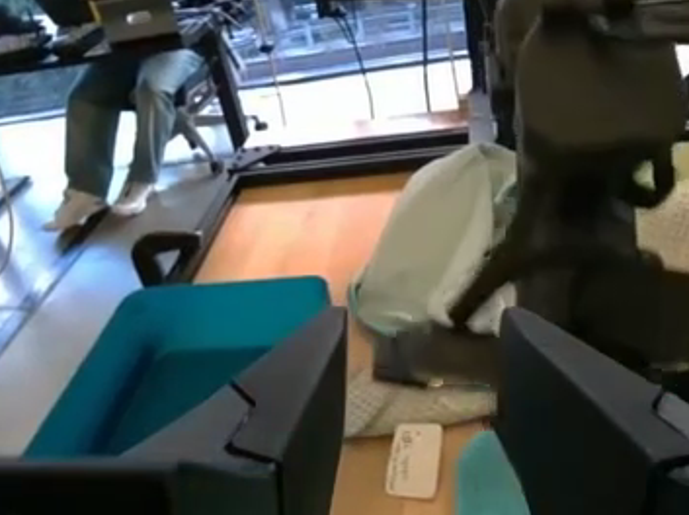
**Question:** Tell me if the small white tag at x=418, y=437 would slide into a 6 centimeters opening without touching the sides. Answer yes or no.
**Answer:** Yes

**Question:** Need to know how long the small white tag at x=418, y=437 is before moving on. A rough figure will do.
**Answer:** The true length of the small white tag at x=418, y=437, not its pixel size, is 5 centimeters.

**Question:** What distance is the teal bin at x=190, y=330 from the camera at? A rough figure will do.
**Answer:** From the lens, the teal bin at x=190, y=330 is about 57 centimeters away.

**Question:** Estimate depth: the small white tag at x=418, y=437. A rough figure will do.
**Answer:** The estimated depth of the small white tag at x=418, y=437 from the camera is 45 centimeters.

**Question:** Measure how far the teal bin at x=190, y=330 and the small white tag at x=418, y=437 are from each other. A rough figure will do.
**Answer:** A straight line from the teal bin at x=190, y=330 to the small white tag at x=418, y=437 would be 24 centimeters long.

